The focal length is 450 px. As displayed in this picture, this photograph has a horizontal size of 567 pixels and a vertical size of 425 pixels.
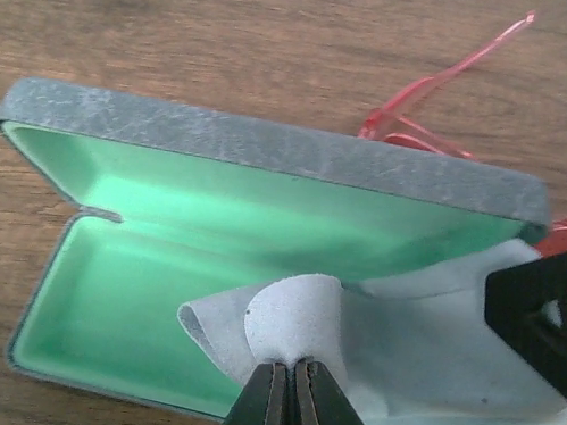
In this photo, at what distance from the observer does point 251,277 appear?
0.192m

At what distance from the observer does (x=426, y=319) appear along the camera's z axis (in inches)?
5.18

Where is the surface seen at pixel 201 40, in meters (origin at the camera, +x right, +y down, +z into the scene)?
(-0.047, -0.099, 0.259)

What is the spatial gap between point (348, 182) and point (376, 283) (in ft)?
0.134

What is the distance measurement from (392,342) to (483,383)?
0.027m

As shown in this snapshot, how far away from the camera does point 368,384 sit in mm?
131

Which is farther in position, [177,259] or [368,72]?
[368,72]

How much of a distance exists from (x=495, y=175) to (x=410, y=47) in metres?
0.169

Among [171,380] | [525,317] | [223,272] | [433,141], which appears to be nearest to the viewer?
[525,317]

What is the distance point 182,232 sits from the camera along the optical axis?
0.188 metres

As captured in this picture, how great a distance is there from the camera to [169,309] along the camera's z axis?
184mm

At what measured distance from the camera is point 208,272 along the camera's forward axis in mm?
193

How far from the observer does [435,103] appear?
0.807ft

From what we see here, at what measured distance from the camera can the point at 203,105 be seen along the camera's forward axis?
0.776ft

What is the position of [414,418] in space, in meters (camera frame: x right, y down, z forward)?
(0.038, 0.059, 0.125)

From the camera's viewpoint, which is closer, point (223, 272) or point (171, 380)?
point (171, 380)

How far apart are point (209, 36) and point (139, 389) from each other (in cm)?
19.3

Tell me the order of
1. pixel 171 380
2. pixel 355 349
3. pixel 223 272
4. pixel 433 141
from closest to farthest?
pixel 355 349, pixel 171 380, pixel 223 272, pixel 433 141

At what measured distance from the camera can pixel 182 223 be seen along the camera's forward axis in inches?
7.20

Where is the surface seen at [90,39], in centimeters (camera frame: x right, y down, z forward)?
(-10.9, -9.8, 25.5)

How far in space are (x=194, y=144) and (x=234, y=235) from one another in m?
0.066

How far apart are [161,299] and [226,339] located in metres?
0.080

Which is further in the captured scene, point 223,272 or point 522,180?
point 223,272
